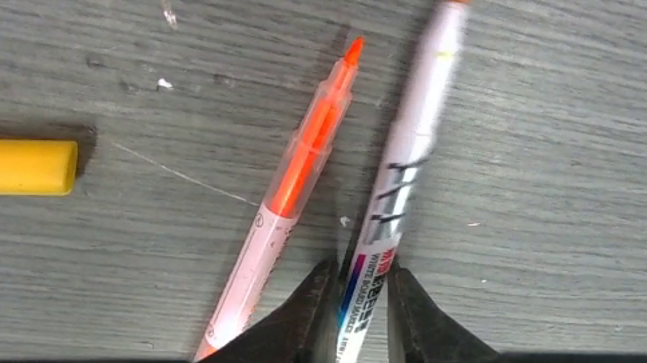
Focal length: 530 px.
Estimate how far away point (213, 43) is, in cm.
11.2
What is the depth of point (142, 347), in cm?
15.7
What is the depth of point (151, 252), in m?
0.14
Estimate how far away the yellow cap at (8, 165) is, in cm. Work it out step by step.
Actual size ≈ 1.2 cm
Endpoints: (8, 140), (8, 194)
Apparent size = 194 − 140 = 54 px
Depth = focal length × actual size / apparent size = 530 × 1.2 / 54 = 11.8 cm
